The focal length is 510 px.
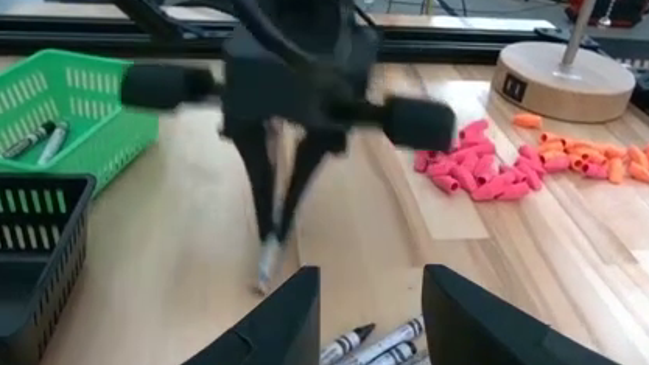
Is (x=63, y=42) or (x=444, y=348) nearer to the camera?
(x=444, y=348)

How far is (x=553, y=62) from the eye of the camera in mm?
535

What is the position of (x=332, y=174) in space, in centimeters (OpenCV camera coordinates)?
(0.6, -0.6, 39.9)

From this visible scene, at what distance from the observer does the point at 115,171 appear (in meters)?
0.37

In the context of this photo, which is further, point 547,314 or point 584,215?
point 584,215

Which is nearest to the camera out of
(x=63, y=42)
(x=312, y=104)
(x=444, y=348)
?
(x=444, y=348)

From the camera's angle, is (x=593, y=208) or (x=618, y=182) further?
(x=618, y=182)

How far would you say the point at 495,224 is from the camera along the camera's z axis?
1.183 ft

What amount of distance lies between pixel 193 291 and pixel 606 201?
12.54 inches

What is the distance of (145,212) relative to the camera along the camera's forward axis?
0.34 m

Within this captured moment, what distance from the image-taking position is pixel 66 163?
12.04 inches

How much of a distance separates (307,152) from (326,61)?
0.253 ft

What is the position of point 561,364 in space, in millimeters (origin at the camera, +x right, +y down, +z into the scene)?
(30, 23, 63)

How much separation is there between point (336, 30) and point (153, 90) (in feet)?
0.37

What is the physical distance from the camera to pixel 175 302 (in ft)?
0.93

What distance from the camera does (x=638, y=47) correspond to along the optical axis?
3210 millimetres

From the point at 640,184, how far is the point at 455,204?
0.17 m

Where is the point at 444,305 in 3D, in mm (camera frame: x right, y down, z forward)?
(22, 22, 91)

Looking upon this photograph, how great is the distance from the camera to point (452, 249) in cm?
33.5

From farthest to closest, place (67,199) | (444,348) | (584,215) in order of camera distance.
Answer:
(584,215)
(67,199)
(444,348)

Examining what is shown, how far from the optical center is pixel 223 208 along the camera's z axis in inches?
13.95

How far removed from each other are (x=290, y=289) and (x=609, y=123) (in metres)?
0.51

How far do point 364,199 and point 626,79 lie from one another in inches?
13.13
